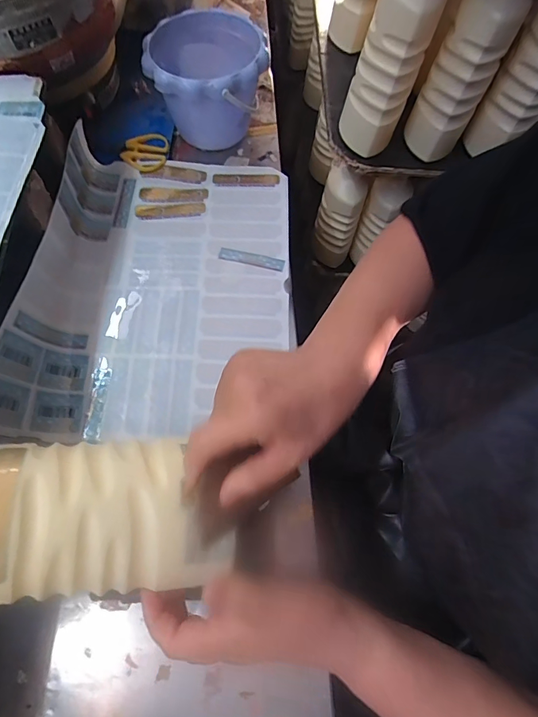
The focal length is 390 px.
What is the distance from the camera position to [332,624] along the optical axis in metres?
0.256

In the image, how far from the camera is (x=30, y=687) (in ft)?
1.087

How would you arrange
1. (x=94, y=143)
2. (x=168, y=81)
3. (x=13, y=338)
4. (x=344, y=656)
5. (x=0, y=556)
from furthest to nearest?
(x=94, y=143) → (x=168, y=81) → (x=13, y=338) → (x=344, y=656) → (x=0, y=556)

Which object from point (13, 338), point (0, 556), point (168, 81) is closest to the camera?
point (0, 556)

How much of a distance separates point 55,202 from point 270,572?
1.462 ft

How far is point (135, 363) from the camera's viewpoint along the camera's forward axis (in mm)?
439

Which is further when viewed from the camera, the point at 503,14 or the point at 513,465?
the point at 503,14

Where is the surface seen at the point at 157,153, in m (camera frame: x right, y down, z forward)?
(-0.159, -0.291, 0.551)

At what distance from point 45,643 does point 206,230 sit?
477mm

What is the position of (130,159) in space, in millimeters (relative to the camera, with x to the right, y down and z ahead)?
(-198, -283, 551)

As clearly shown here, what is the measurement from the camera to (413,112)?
1.802 feet

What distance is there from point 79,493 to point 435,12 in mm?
549

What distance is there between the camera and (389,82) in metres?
0.451

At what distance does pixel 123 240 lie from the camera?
1.659 ft

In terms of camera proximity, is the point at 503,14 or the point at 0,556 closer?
the point at 0,556

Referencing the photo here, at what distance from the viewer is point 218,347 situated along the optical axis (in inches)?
17.76

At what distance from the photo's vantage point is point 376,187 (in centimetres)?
64.8

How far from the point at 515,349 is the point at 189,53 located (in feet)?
1.884

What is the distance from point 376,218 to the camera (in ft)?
2.222

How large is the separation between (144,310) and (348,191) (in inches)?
15.78

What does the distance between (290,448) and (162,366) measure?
237 mm

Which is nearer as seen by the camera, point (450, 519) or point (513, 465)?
point (513, 465)

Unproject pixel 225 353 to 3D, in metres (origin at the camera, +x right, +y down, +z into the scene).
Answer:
(-0.051, -0.006, 0.450)
